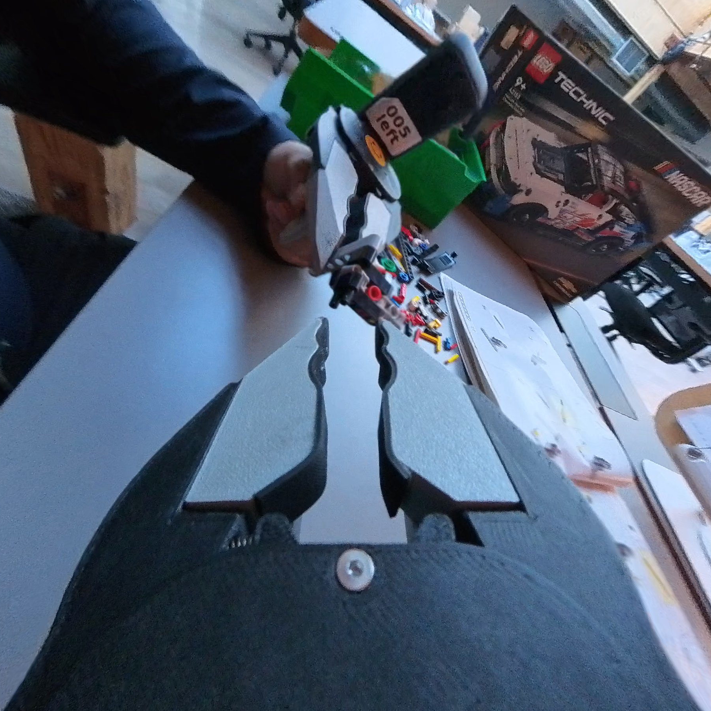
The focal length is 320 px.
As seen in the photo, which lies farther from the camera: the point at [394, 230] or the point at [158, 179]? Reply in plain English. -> I think the point at [158, 179].
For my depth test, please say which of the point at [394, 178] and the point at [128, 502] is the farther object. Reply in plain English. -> The point at [394, 178], I'd say.
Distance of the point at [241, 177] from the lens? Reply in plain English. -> 0.288 m.
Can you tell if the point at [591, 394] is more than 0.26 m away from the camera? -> Yes
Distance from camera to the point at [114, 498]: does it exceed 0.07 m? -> Yes
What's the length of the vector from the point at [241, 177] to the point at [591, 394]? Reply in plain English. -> Looks like 0.547 m.
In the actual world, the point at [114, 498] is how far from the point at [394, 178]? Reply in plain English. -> Around 0.285 m.
